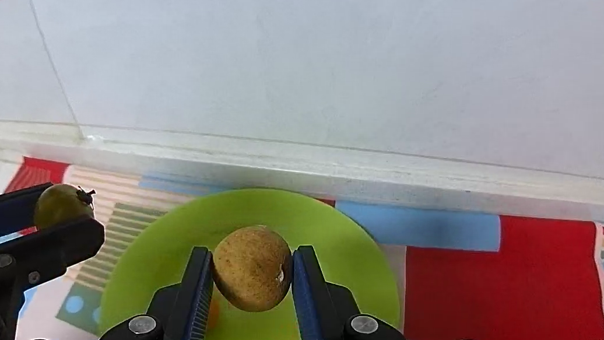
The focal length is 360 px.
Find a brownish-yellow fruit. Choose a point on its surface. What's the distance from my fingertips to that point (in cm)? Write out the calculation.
Where the fingertips would meet: at (254, 259), depth ≈ 12.9 cm
Brownish-yellow fruit: at (251, 270), depth ≈ 10.3 cm
Ahead = object depth - fingertip depth = 10.3 - 12.9 = -2.6 cm
Right of the fingertips ≈ -0.1 cm
Down from the fingertips ≈ -0.4 cm
Total distance = √(ahead² + right² + down²) = √((-2.6)² + (-0.1)² + (-0.4)²) = 2.6 cm
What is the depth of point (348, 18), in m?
0.22
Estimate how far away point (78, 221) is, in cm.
12.6
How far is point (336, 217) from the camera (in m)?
0.28
